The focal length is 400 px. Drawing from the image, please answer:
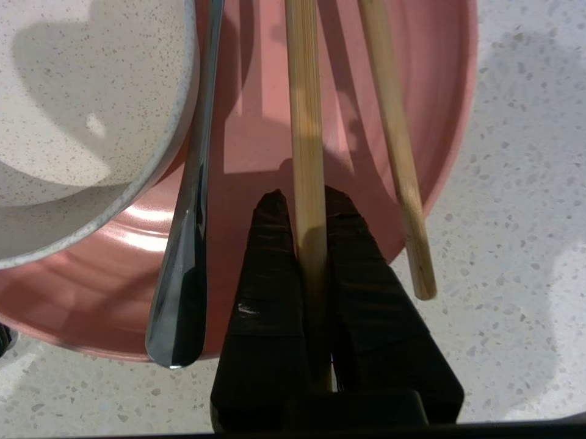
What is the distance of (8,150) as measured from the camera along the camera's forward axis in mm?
138

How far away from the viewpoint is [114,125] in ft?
0.453

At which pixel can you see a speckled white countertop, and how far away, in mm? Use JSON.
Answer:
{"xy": [551, 244], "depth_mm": 160}

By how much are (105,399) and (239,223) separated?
91mm

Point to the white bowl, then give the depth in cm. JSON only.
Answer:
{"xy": [1, 121], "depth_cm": 13.6}

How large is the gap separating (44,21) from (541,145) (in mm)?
183

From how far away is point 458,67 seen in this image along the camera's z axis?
0.430 feet

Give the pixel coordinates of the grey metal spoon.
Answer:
[188,244]

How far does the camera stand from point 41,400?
153 mm

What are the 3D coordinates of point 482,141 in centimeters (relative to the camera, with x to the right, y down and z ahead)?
(7.0, -2.9, 15.3)

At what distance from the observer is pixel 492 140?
0.153 meters

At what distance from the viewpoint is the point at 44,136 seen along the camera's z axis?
5.44 inches

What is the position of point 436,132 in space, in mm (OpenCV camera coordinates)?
(48, -30, 139)

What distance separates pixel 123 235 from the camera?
0.489 ft

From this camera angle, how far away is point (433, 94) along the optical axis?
14.0 cm

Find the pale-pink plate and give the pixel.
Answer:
[80, 305]

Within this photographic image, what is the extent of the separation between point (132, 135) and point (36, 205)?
0.043 metres

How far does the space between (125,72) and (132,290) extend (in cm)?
7.9
